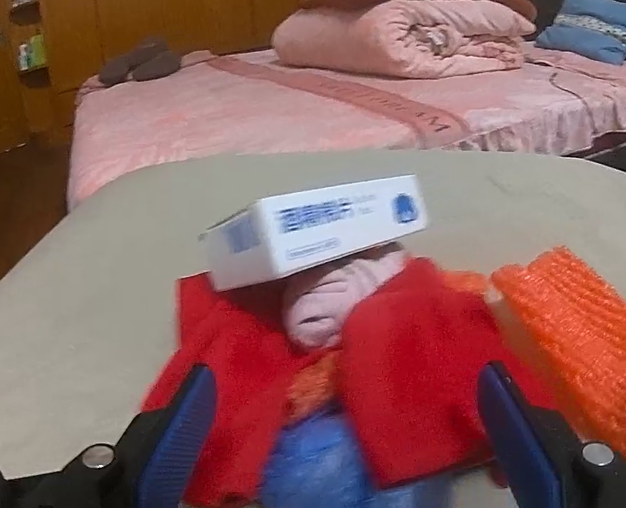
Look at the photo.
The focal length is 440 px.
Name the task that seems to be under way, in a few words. Picking items from a tabletop pile
What's the distance to the spot at (505, 17) from the camera position? I need it in meters. Reply in plain English. The z-distance from the camera to the spot at (505, 17) is 1.15 meters.
What depth does the camera see the spot at (142, 13) at? I need it in meters. Reply in plain English. The spot at (142, 13) lies at roughly 2.55 meters from the camera.
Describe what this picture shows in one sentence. A two-fingered gripper faces a pale tabletop with a white box on a heap of red, pink, orange and blue items, and a bed with pink bedding stands behind it.
Assess if the spot at pixel (340, 480) is at a larger distance from the camera than the spot at (57, 2). Nope
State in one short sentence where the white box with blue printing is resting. The white box is on top of a pile of red cloth and a rolled pale pink cloth.
how far between the spot at pixel (340, 480) and the spot at (142, 13)
I need it in meters. Reply in plain English. The direct distance between the spot at pixel (340, 480) and the spot at (142, 13) works out to 3.21 meters.
